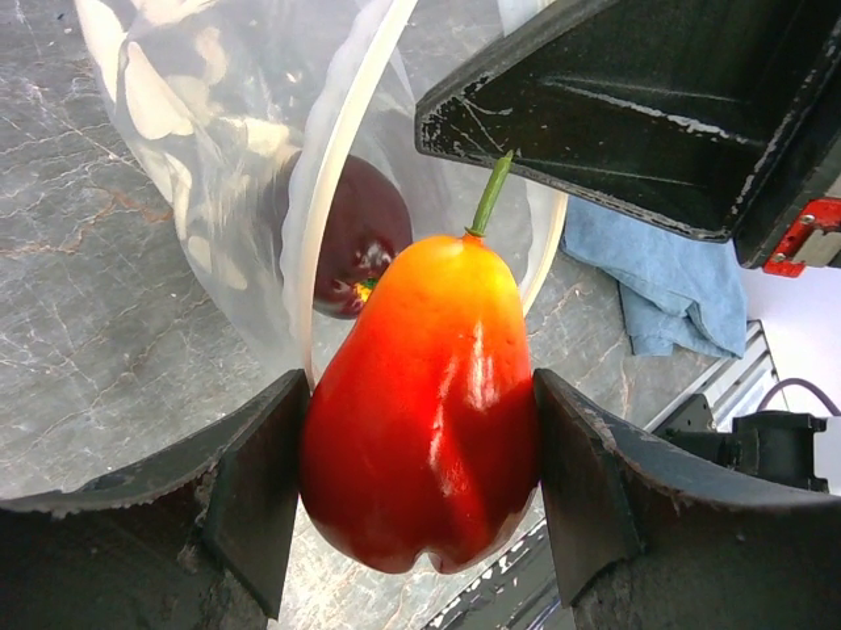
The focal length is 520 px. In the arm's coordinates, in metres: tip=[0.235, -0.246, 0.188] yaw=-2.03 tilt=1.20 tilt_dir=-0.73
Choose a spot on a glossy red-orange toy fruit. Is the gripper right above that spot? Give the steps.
Glossy red-orange toy fruit: at (418, 442)
Spot straight below the gripper: (420, 380)
Error right in the picture ≈ -0.022 m
Error up in the picture ≈ -0.018 m
Picture right, in the arm's axes = (cos(yaw), sin(yaw)) = (cos(-2.03), sin(-2.03)) = (-0.443, -0.896)
Picture up, in the arm's axes = (-sin(yaw), cos(yaw)) = (0.896, -0.443)
Move = error right · picture right + error up · picture up = -0.022 · (-0.443, -0.896) + (-0.018) · (0.896, -0.443) = (-0.006, 0.028) m
Goal = tip + move = (0.235, -0.246) + (-0.006, 0.028) = (0.229, -0.218) m
Length of the move = √((-0.006)² + 0.028²) = 0.029 m
Lined up (within 0.02 m)? 0.029 ≥ 0.02, so no
